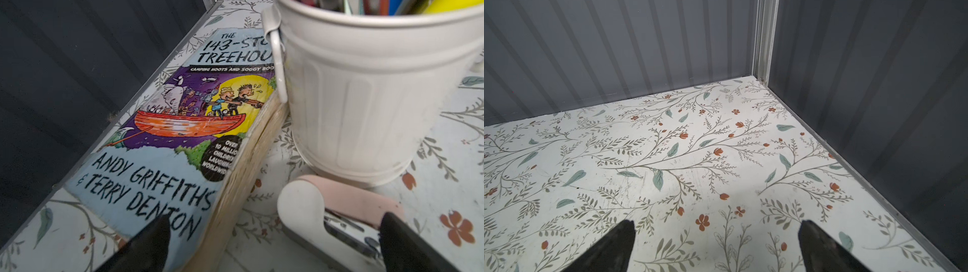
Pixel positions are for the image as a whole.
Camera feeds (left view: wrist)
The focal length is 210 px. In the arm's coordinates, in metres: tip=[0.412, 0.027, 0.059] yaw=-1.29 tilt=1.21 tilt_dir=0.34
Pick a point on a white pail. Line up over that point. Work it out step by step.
White pail: at (379, 86)
Going straight down, the gripper lands at: (283, 249)
Offset right in the picture: about 0.046 m
Offset up in the picture: about 0.030 m
Picture right, in the arm's axes = (cos(yaw), sin(yaw)) = (cos(-1.29), sin(-1.29)) = (0.277, -0.961)
Picture up, in the arm's axes = (-sin(yaw), cos(yaw)) = (0.961, 0.277)
Move = offset right * picture right + offset up * picture up = 0.046 * (0.277, -0.961) + 0.030 * (0.961, 0.277) = (0.042, -0.036) m
Goal = tip + move = (0.412, 0.027) + (0.042, -0.036) = (0.454, -0.009) m
Length of the move = sqrt(0.042^2 + (-0.036)^2) = 0.055 m
Lined up before moving (within 0.02 m)? 0.055 >= 0.02, so no
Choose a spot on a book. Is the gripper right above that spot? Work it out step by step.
Book: at (181, 125)
Going straight down, the gripper lands at: (283, 249)
Offset right in the picture: about -0.074 m
Offset up in the picture: about 0.074 m
Picture right, in the arm's axes = (cos(yaw), sin(yaw)) = (cos(-1.29), sin(-1.29)) = (0.277, -0.961)
Picture up, in the arm's axes = (-sin(yaw), cos(yaw)) = (0.961, 0.277)
Move = offset right * picture right + offset up * picture up = -0.074 * (0.277, -0.961) + 0.074 * (0.961, 0.277) = (0.051, 0.092) m
Goal = tip + move = (0.412, 0.027) + (0.051, 0.092) = (0.463, 0.119) m
Length of the move = sqrt(0.051^2 + 0.092^2) = 0.105 m
Lined up (within 0.02 m)? 0.105 >= 0.02, so no
